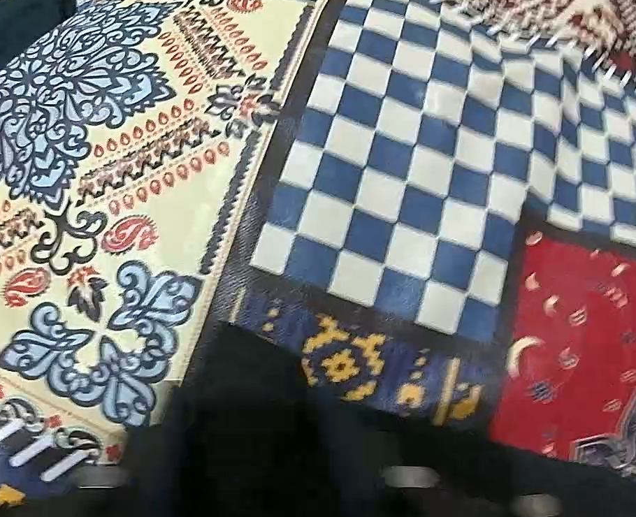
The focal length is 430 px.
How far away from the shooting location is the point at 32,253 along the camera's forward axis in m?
0.12

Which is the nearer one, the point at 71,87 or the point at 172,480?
the point at 172,480

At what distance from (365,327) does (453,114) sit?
0.280 ft

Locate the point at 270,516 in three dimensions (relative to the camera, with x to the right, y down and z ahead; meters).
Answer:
(-0.009, 0.058, 0.085)

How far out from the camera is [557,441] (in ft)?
0.39

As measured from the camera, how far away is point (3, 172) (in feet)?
0.42

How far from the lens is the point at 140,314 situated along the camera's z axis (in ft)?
0.40

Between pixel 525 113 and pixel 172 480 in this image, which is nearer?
pixel 172 480

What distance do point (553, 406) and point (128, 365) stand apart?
0.14 metres

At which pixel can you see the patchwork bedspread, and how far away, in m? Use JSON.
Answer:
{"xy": [402, 143], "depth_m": 0.147}

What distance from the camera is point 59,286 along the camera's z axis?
11.8 cm

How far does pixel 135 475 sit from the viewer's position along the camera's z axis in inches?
2.89

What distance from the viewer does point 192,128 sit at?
14.0cm

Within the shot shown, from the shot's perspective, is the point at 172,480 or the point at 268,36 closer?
the point at 172,480

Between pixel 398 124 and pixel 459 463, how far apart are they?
11.3 centimetres

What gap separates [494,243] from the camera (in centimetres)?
14.4

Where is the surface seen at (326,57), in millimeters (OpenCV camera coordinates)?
(5, -75, 150)

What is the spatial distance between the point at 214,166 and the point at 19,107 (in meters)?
0.09
